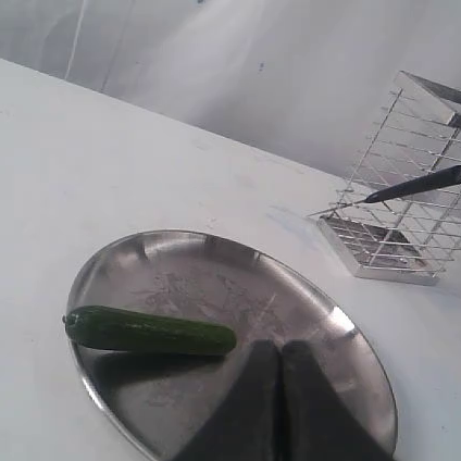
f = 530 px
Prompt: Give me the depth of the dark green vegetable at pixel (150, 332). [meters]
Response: 0.340 meters

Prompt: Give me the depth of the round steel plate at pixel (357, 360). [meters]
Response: 0.442 meters

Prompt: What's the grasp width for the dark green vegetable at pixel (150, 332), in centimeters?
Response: 2.5 centimeters

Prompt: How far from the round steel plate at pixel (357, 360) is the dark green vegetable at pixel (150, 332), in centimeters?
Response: 18.3 centimeters

